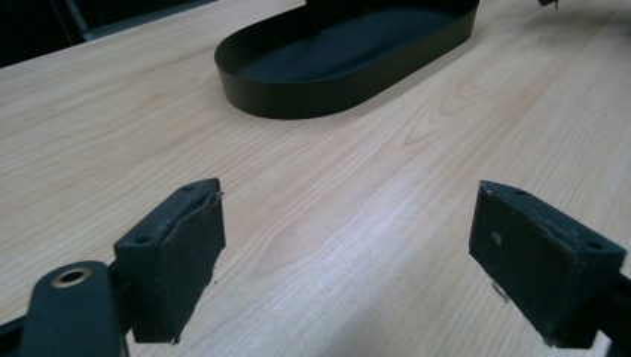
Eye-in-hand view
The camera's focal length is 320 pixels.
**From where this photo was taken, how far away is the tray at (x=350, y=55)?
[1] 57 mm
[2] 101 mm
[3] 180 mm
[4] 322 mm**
4

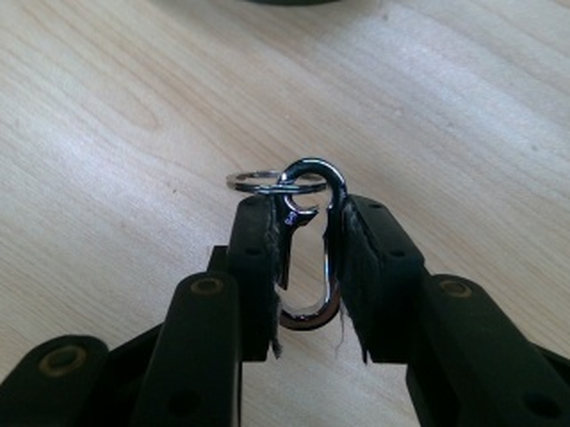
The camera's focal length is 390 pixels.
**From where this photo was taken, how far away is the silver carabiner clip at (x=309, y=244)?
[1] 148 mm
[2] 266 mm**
1

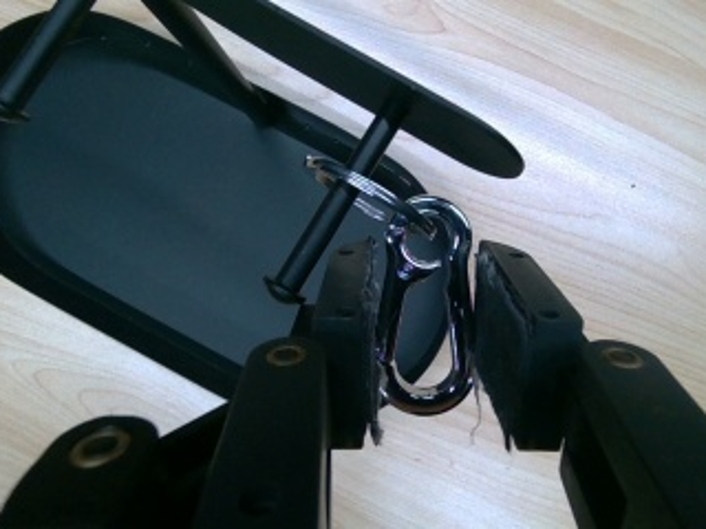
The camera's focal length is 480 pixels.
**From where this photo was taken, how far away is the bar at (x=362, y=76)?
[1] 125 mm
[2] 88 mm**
2

